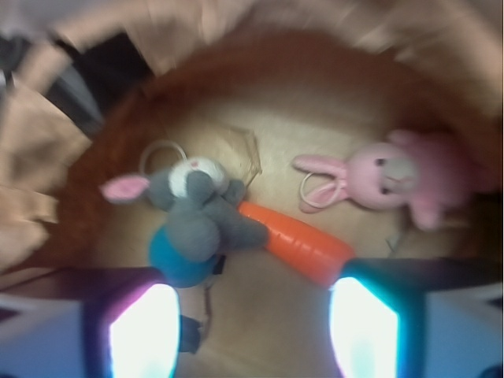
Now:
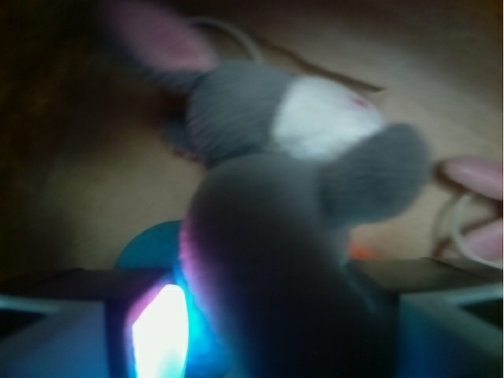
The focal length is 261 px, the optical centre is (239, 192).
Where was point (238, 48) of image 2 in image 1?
[195, 122]
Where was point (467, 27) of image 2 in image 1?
[293, 93]
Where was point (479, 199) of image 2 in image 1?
[316, 174]
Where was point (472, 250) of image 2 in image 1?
[309, 199]
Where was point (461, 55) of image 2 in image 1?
[295, 106]
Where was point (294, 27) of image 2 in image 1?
[217, 108]
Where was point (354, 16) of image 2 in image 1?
[242, 99]
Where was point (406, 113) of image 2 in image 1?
[274, 139]
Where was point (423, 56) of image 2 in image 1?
[277, 111]
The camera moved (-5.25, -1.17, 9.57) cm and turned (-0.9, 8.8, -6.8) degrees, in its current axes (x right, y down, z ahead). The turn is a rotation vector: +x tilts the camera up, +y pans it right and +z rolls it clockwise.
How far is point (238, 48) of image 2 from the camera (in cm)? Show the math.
Match in image 1: (195, 122)
Lens distortion: small
Corrected for the turn = (195, 122) rotated by (0.9, -8.8, 6.8) degrees = (162, 108)
Disparity in x = 162 − 238 = -76 px
Pixels from centre = 162 − 239 = -77 px
Depth = (focal length × move right − pixels from centre × move ahead) ÷ disparity = (261 × (-5.25) − (-77) × 9.57) ÷ (-76) = (-1370.25 − (-736.89)) ÷ (-76) = -633.36 ÷ (-76) = 8.3 cm
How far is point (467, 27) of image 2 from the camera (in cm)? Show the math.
Match in image 1: (293, 93)
Lens distortion: too large to triangulate
Depth ≈ 6.8 cm
